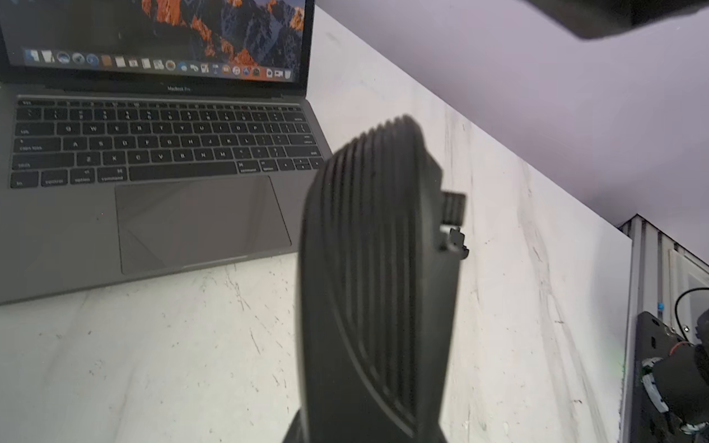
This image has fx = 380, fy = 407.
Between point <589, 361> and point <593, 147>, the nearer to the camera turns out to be point <589, 361>.
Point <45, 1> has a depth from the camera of 0.343 m.
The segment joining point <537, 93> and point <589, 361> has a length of 0.400 m.
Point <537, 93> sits 0.610 m from the camera.
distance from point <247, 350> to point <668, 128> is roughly 0.645 m
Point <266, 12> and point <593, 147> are 0.537 m apart.
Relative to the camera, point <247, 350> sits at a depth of 0.303 m.
